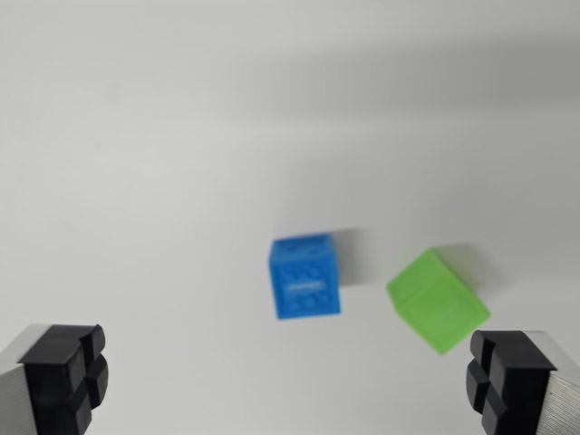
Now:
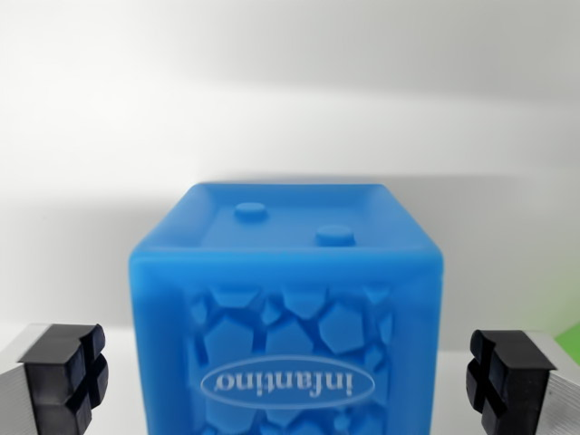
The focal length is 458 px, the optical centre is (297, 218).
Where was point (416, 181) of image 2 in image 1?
[339, 232]
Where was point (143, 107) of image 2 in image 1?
[255, 220]
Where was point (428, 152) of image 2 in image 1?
[341, 223]
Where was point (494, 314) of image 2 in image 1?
[372, 271]
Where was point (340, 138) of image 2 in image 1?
[314, 222]
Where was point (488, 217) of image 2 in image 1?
[363, 240]
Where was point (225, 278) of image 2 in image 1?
[288, 263]
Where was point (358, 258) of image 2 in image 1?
[316, 256]
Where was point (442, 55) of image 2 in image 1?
[340, 196]
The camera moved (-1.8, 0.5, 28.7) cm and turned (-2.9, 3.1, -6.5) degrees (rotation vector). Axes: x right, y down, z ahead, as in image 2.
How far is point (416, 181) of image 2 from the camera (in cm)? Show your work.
In image 1: (339, 232)
Lens distortion: small
Without the rotation = (339, 232) rotated by (2.9, -3.1, 6.5) degrees = (314, 212)
Parallax in x = 314 - 416 = -102 px
Pixels from centre = 314 - 297 = 17 px
Depth = (focal length · move right - pixels from centre · move ahead) / parallax = (458 · (-1.8) - 17 · 28.7) / (-102) = (-824.4 - 487.9) / (-102) = -1312.3 / (-102) = 12.9 cm
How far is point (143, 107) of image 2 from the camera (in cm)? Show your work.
In image 1: (255, 220)
Lens distortion: small
Without the rotation = (255, 220) rotated by (2.9, -3.1, 6.5) degrees = (231, 191)
Parallax in x = 231 - 143 = 88 px
Pixels from centre = 231 - 297 = -66 px
Depth = (focal length · move right - pixels from centre · move ahead) / parallax = (458 · (-1.8) - (-66) · 28.7) / 88 = (-824.4 - (-1894.2)) / 88 = 1069.8 / 88 = 12.2 cm
